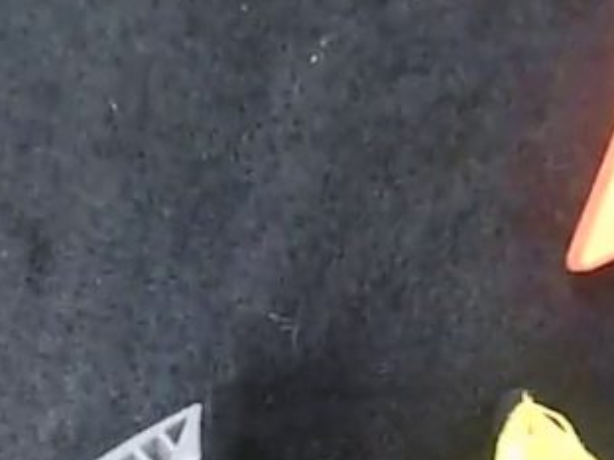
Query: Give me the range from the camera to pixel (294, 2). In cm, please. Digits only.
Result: 12.6
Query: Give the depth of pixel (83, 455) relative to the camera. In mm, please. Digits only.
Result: 127
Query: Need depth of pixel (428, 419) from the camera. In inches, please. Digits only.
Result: 4.9
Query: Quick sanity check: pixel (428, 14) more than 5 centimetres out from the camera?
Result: yes
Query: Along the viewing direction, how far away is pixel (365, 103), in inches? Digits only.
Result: 4.9
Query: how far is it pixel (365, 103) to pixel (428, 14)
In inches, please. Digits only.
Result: 0.6
